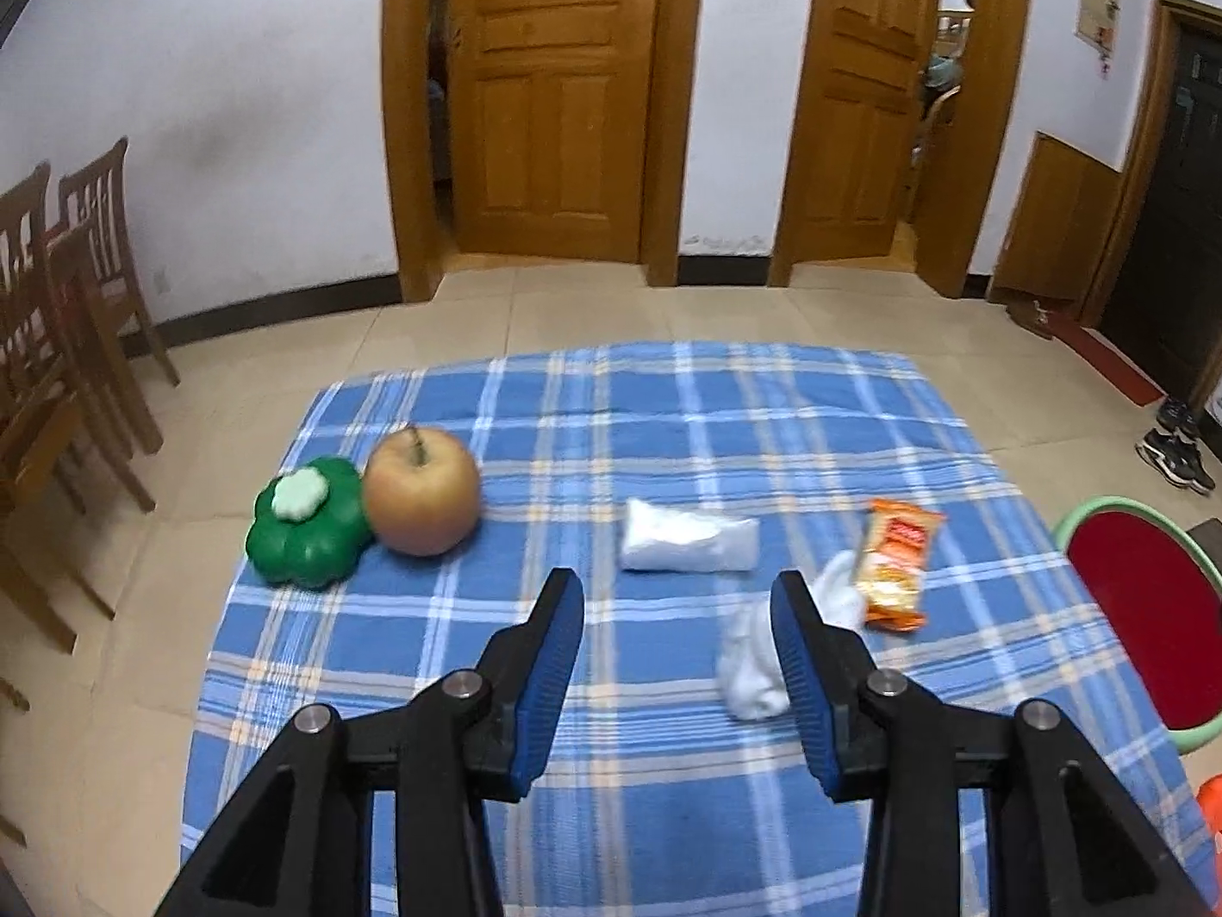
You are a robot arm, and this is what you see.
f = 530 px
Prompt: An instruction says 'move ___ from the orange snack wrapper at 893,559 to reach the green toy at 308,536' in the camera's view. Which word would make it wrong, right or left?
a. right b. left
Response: a

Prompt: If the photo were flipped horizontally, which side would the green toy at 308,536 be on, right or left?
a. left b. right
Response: b

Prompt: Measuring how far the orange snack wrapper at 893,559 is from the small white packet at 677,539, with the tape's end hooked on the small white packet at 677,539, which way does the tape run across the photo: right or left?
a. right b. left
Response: a

